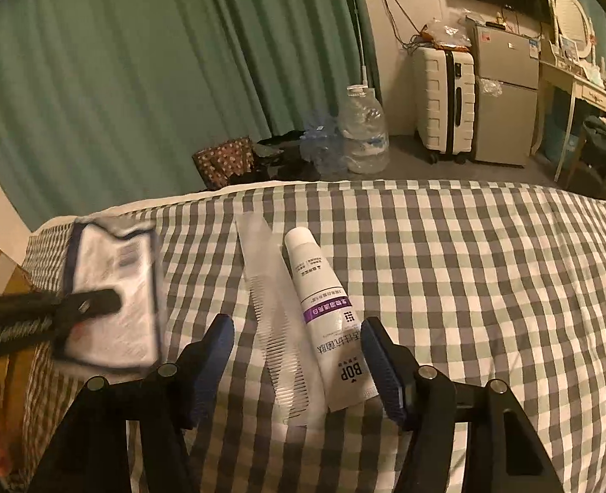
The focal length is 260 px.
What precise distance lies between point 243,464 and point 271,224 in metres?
0.155

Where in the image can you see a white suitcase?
(446,100)

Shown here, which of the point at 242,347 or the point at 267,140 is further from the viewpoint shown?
the point at 267,140

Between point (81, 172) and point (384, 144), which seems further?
point (384, 144)

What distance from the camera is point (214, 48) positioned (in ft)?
3.703

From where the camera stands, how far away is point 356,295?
0.472ft

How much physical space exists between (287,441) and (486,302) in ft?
0.428

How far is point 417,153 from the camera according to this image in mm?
1249

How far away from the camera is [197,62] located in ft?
3.396

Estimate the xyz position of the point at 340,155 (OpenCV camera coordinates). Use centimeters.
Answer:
(18.3, -44.0, 119.3)

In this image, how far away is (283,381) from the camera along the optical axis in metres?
0.121

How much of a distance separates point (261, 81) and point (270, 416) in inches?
68.71

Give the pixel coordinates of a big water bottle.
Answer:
[361, 138]

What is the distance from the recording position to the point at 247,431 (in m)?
0.105

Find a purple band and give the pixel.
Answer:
[323, 307]

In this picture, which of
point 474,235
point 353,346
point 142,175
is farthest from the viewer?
point 142,175

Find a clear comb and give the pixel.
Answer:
(273, 307)

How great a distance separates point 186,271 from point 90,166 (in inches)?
30.56

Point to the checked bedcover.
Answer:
(467, 286)

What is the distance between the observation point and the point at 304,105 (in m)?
1.518

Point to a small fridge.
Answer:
[505, 96]

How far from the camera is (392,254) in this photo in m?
0.155

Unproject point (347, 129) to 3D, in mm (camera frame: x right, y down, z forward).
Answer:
(205, -533, 1095)
